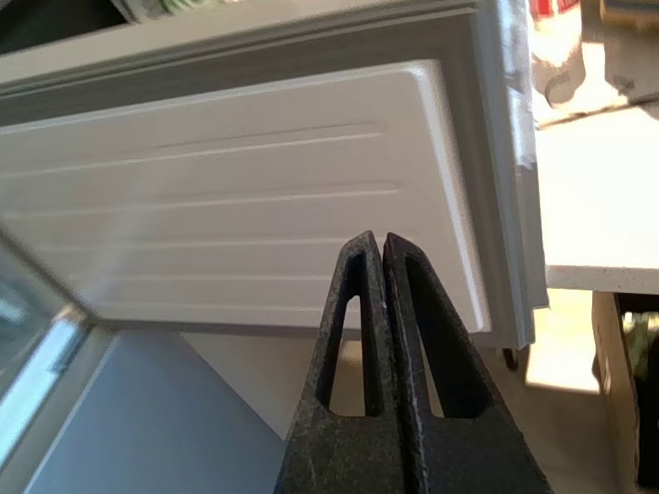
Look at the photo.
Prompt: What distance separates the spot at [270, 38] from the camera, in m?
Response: Roughly 0.356 m

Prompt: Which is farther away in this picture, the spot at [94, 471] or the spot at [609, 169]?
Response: The spot at [94, 471]

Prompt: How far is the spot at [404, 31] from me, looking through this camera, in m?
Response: Roughly 0.331 m

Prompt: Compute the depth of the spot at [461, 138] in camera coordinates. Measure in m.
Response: Roughly 0.380 m

